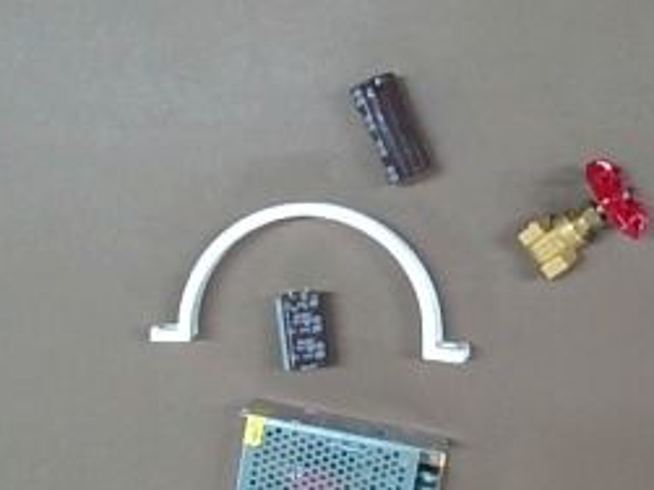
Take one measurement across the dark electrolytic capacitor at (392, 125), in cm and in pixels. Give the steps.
True span ≈ 6.6 cm
Edge pixels: (371, 76), (416, 179)
Apparent span = sqrt((416 - 371)^2 + (179 - 76)^2) = 112 px
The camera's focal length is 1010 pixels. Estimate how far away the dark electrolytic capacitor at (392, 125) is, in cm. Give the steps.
Distance from the camera = focal length * true span / apparent span = 1010 * 6.6 / 112 = 59.5 cm
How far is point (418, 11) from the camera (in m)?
0.610
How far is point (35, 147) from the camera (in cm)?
63.8
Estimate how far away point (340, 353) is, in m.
0.651
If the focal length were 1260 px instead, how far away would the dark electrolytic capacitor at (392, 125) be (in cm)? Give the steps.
Distance from the camera = focal length * true span / apparent span = 1260 * 6.6 / 112 = 74.2 cm
